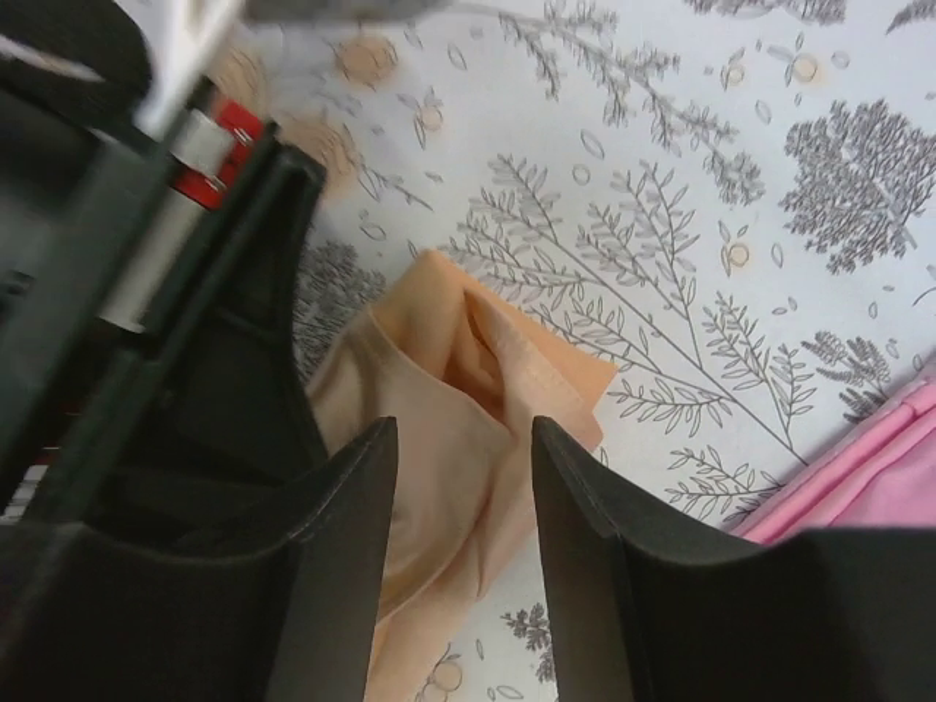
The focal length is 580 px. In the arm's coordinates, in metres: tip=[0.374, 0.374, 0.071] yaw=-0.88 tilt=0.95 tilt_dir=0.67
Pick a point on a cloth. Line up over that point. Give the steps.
Cloth: at (440, 357)
Where the gripper would land: (461, 426)
Error right in the image ≈ -0.007 m
Error up in the image ≈ 0.021 m
Image right, in the arm's axes = (cos(yaw), sin(yaw)) = (cos(-0.88), sin(-0.88)) = (0.637, -0.771)
Image up, in the arm's axes = (-sin(yaw), cos(yaw)) = (0.771, 0.637)
Move = error right × image right + error up × image up = -0.007 × (0.637, -0.771) + 0.021 × (0.771, 0.637) = (0.012, 0.019) m
Target = tip + move = (0.374, 0.374) + (0.012, 0.019) = (0.386, 0.393) m
Length of the move = √(0.012² + 0.019²) = 0.022 m
Lined up before moving (within 0.02 m)? 0.022 ≥ 0.02, so no
